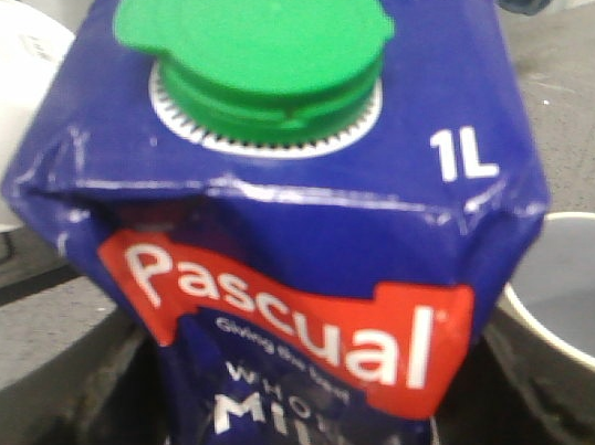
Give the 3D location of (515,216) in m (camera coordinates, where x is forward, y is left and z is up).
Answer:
(0.060, -0.024, 0.001)

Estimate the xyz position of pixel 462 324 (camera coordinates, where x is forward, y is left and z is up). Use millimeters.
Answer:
(66, -20, -12)

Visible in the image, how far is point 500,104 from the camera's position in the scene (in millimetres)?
67

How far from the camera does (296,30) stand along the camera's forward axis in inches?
2.44

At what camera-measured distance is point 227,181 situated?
0.06 meters

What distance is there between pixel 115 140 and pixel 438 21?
4.6 centimetres

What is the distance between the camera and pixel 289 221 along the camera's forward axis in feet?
0.20

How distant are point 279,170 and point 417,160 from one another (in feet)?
0.05

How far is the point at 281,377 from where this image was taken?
83mm

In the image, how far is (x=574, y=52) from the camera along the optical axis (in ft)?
1.89

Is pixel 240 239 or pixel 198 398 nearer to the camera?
pixel 240 239

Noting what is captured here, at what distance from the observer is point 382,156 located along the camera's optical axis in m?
0.06

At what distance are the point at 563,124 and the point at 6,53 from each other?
1.374ft

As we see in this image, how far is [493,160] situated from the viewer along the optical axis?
0.207 ft

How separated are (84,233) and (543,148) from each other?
16.91 inches

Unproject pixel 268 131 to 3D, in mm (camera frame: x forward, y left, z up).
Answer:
(62, 3, 10)

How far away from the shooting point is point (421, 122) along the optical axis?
66 mm

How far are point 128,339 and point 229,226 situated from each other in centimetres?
3.3

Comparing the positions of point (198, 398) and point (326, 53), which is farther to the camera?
point (198, 398)

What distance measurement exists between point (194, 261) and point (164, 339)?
0.02 metres
